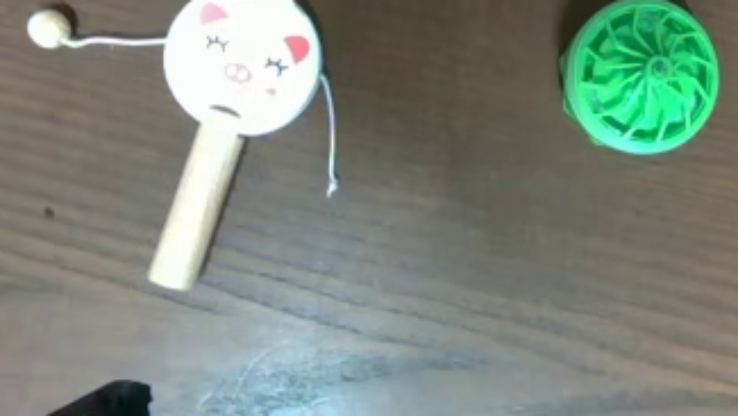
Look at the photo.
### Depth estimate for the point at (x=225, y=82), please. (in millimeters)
249mm

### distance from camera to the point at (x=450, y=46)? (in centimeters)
25.5cm

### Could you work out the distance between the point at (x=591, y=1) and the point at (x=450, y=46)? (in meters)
0.054m

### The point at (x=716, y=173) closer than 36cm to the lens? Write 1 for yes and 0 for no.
1

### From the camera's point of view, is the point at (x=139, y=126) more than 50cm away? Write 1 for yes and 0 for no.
0

